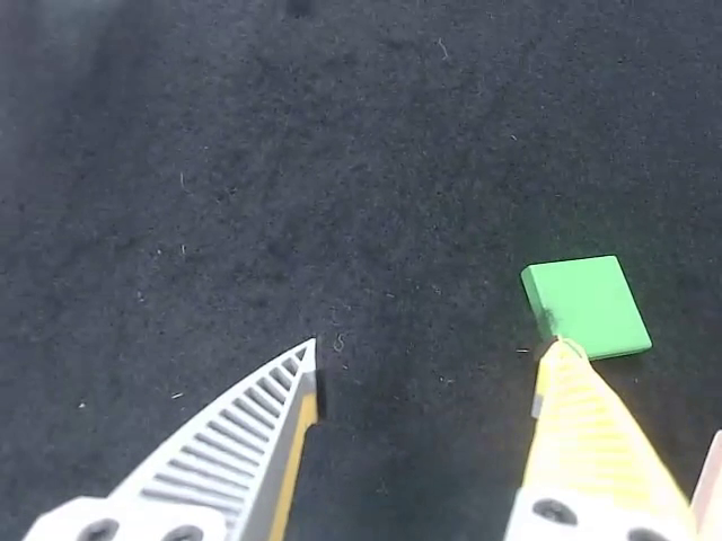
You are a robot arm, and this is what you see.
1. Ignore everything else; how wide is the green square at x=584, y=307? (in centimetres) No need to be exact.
My estimate is 4 cm.
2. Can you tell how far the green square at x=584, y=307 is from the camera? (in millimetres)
It's roughly 174 mm from the lens.
